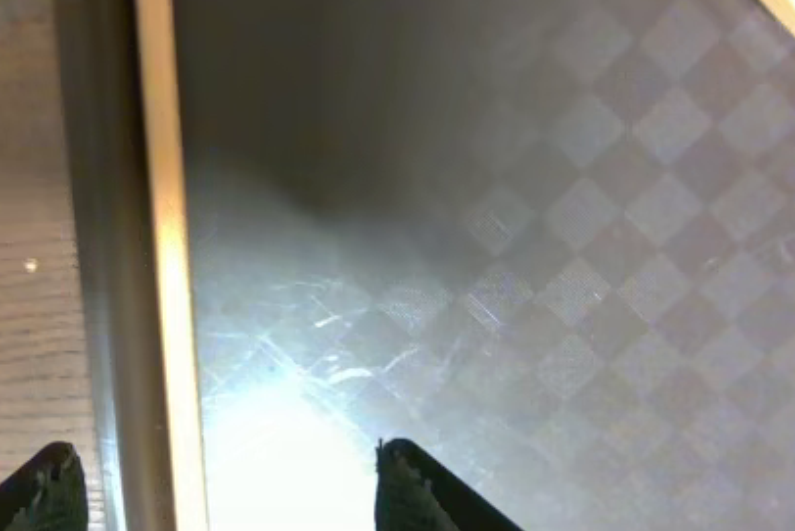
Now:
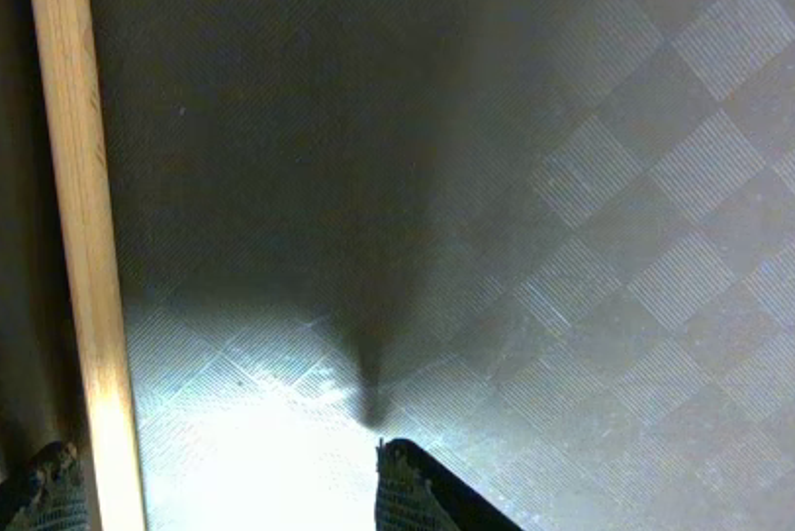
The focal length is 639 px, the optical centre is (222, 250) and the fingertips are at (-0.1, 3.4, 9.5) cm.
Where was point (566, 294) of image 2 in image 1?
[496, 301]
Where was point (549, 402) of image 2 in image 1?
[492, 382]
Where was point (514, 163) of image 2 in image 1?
[450, 210]
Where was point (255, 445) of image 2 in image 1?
[283, 416]
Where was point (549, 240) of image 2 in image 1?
[479, 263]
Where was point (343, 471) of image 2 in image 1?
[346, 436]
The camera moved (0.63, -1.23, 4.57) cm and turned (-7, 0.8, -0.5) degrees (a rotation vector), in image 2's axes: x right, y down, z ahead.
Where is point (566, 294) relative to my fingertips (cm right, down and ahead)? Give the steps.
Same point in image 1: (496, 301)
Lens distortion: small
Corrected for the turn = (496, 301) rotated by (7, -0.8, 0.5) degrees = (485, 225)
Shift in x = 485 - 566 = -81 px
Pixels from centre = 485 - 222 = 263 px
Depth = (focal length × move right - pixels from centre × move ahead) / shift = (639 × 0.63 - 263 × 4.57) / (-81) = (402.57 - 1201.91) / (-81) = -799.34 / (-81) = 9.9 cm
Right of the camera = (x - centre x) × depth / focal length = (566 - 222) × 9.9 / 639 = 5.3 cm
Down from the camera = (y - centre y) × depth / focal length = (294 - 250) × 9.9 / 639 = 0.7 cm
From the fingertips = (right, down, depth) - fingertips = (5.3, 0.7, 9.9) - (-0.1, 3.4, 9.5) = (5.4, -2.7, 0.4) cm
Is that point where the fingertips would close? no
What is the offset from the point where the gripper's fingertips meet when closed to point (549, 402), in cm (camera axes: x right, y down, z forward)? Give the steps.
Same point in image 1: (492, 382)
Lens distortion: small
Corrected for the turn = (492, 382) rotated by (7, -0.8, 0.5) degrees = (476, 304)
Shift in y = 304 - 402 = -98 px
Pixels from centre = 304 - 250 = 54 px
Depth = (focal length × move down - pixels from centre × move ahead) / shift = (639 × (-1.23) - 54 × 4.57) / (-98) = (-785.97 - 246.78) / (-98) = -1032.75 / (-98) = 10.5 cm
Right of the camera = (x - centre x) × depth / focal length = (549 - 222) × 10.5 / 639 = 5.4 cm
Down from the camera = (y - centre y) × depth / focal length = (402 - 250) × 10.5 / 639 = 2.5 cm
From the fingertips = (right, down, depth) - fingertips = (5.4, 2.5, 10.5) - (-0.1, 3.4, 9.5) = (5.5, -0.9, 1.0) cm
Is that point where the fingertips would close? no
